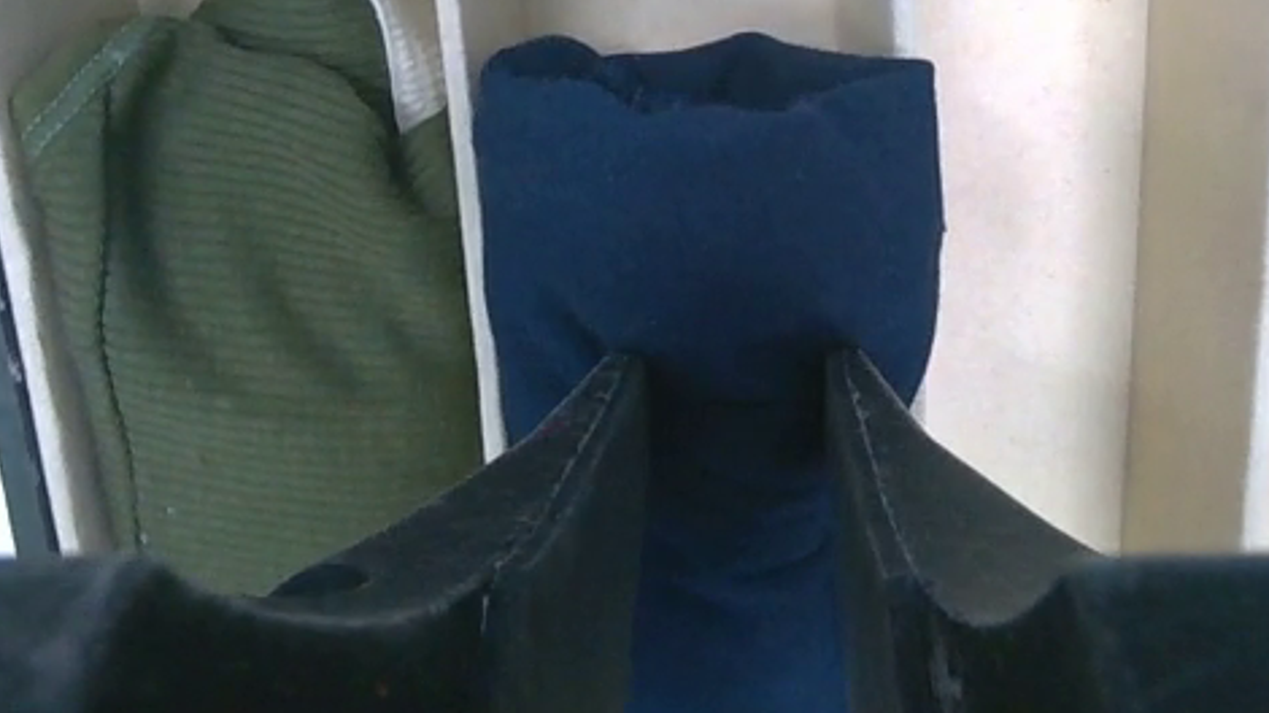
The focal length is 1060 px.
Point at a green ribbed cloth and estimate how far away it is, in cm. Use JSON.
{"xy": [255, 241], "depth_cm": 14.2}
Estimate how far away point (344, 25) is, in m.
0.14
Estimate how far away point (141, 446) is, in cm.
14.5
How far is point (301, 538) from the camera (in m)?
0.15
